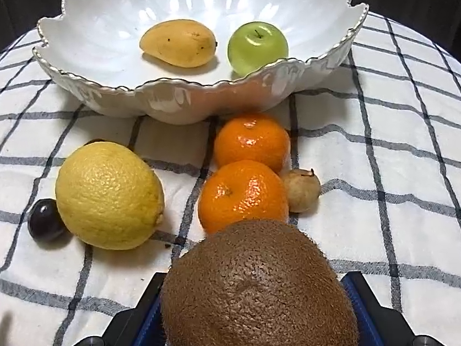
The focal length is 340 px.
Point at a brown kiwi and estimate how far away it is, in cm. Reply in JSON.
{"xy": [258, 321], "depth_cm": 7.7}
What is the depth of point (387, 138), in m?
0.25
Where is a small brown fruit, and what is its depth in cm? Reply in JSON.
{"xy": [301, 189], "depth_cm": 18.9}
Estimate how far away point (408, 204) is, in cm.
20.8
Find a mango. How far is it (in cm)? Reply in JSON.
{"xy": [177, 43], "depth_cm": 25.3}
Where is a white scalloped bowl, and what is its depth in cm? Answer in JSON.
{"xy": [86, 52], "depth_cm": 27.1}
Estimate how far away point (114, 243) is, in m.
0.15
